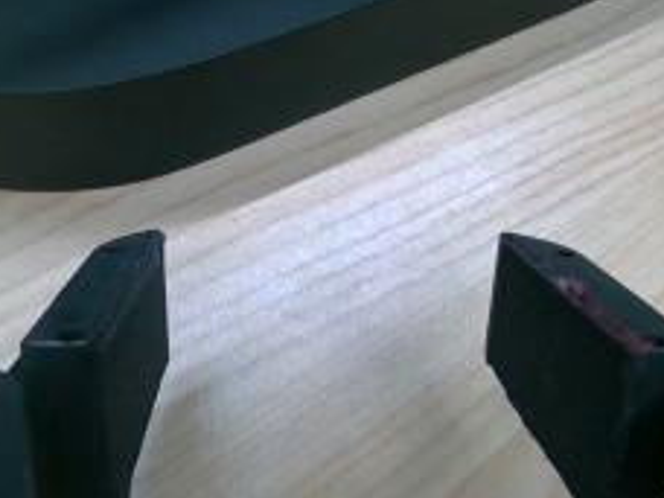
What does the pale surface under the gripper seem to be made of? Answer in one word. Wood
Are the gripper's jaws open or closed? The gripper's jaws are open, with a gap between them.
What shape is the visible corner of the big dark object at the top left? Smoothly rounded
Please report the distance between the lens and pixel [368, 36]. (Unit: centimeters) 13.5
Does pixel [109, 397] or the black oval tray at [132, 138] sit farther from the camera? black oval tray at [132, 138]
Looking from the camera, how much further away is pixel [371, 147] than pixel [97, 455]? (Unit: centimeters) 7.9
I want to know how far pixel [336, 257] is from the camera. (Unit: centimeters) 13.0
